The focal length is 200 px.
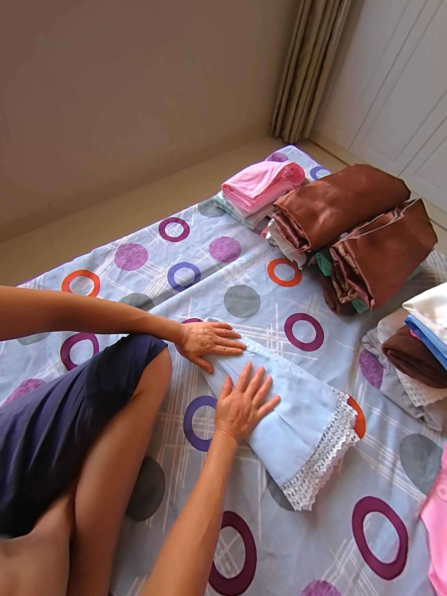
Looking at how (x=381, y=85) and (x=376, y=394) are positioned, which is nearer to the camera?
(x=376, y=394)

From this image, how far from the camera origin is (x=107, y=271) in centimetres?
56.1

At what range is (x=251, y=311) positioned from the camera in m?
0.515

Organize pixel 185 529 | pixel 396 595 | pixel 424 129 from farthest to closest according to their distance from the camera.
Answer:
pixel 424 129
pixel 396 595
pixel 185 529

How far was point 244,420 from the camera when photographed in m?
0.384

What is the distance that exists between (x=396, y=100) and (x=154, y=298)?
1.543 meters

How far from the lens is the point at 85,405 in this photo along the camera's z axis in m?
0.312

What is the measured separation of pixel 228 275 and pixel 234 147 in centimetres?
139.1

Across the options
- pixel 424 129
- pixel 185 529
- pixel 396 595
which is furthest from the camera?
pixel 424 129

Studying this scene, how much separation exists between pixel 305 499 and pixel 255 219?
634 millimetres

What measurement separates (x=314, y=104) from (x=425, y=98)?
0.563 meters

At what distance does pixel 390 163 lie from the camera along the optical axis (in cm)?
111.9

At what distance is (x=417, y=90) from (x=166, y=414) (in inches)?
66.27

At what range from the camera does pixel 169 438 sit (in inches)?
15.66

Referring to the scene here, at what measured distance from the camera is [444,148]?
0.966 meters

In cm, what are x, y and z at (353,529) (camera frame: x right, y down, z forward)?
(22.2, 39.6, 34.5)

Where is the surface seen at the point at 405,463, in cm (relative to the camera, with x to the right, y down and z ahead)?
(34.5, 31.4, 38.2)

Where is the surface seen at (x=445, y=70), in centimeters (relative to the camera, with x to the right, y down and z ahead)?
(93.9, -96.2, 85.3)

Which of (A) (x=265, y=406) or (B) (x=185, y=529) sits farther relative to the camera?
(A) (x=265, y=406)

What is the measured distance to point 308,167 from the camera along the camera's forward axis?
0.674 meters

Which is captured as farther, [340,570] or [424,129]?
[424,129]

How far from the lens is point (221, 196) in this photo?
2.093ft

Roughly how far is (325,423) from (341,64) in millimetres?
1751
